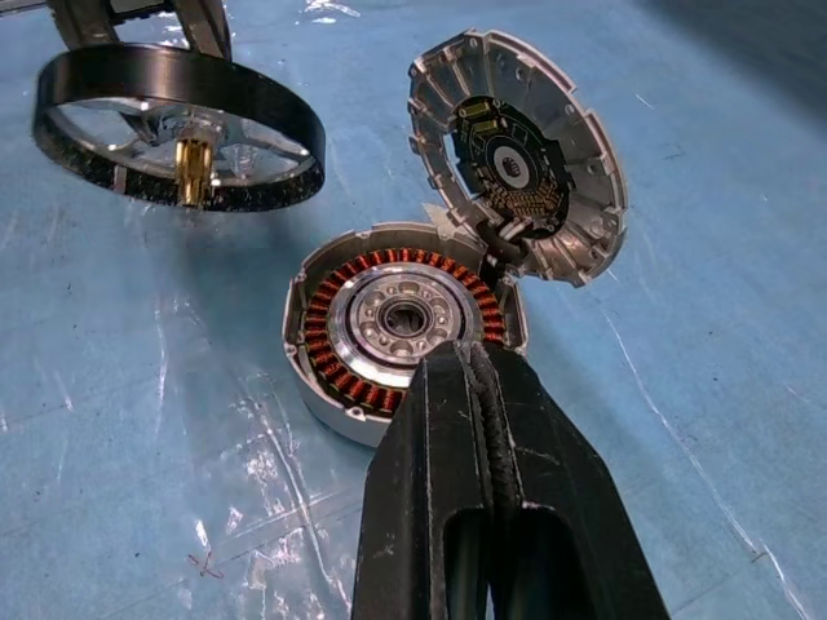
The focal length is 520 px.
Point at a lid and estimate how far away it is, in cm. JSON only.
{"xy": [521, 162], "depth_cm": 16.5}
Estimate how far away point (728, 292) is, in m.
0.26
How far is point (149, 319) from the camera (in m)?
0.23
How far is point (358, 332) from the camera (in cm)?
19.4
